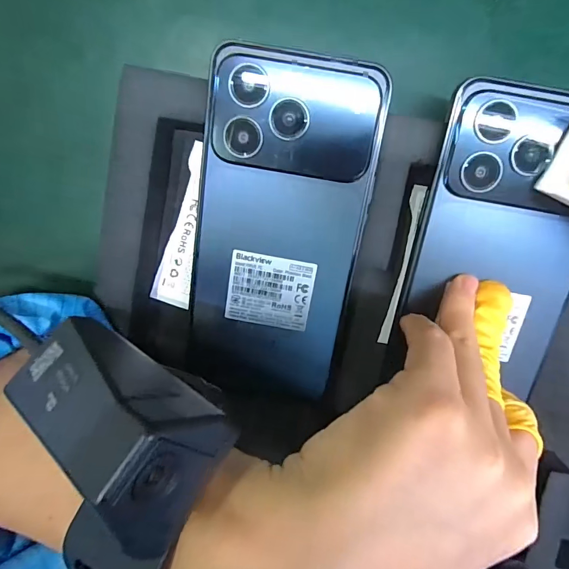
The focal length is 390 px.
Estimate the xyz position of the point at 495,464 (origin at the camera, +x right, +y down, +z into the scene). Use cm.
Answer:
(5.9, 5.0, 10.9)

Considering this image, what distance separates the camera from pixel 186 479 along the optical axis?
9.1 cm

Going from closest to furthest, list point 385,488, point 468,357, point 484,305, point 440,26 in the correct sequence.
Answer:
point 385,488 → point 468,357 → point 484,305 → point 440,26

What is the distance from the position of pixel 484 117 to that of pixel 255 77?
9.4 cm

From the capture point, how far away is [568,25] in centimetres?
18.3

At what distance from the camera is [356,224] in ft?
0.574

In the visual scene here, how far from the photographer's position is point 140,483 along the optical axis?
80mm

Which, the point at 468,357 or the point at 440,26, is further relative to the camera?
the point at 440,26

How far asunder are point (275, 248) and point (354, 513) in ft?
0.360

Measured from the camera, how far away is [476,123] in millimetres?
152

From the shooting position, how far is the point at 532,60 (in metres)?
0.186

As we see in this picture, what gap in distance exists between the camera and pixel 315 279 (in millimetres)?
184

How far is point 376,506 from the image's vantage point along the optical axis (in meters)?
0.106

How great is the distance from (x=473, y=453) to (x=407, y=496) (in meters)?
0.022

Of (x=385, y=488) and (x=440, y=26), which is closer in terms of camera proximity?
(x=385, y=488)

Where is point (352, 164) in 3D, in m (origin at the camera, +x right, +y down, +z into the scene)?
(0.029, -0.052, 0.164)

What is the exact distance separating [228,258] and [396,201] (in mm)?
83

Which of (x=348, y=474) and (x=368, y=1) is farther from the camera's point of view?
(x=368, y=1)

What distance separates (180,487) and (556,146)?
7.00 inches

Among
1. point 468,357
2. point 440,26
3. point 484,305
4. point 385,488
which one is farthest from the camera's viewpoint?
point 440,26

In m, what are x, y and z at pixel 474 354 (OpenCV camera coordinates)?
(0.070, 0.025, 0.142)

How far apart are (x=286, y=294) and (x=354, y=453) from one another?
0.291ft

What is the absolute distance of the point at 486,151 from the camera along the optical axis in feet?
0.510
